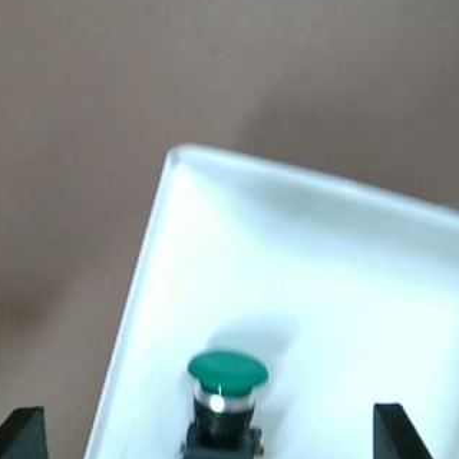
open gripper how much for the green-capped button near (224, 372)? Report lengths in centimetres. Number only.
3.6

